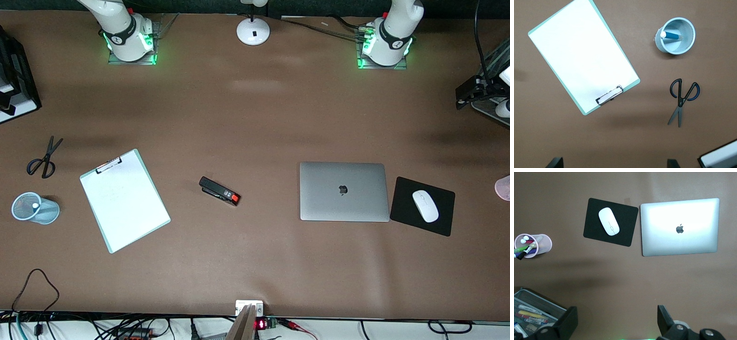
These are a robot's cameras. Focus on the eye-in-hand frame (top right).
the blue marker seen at <672, 36> up/down from approach axis (gripper frame) (meters): up 0.19
jaw tips to the blue marker seen at <672, 36> forward along the tool axis (meters): 0.33
hand lateral shift for the blue marker seen at <672, 36> (meters): right 0.13
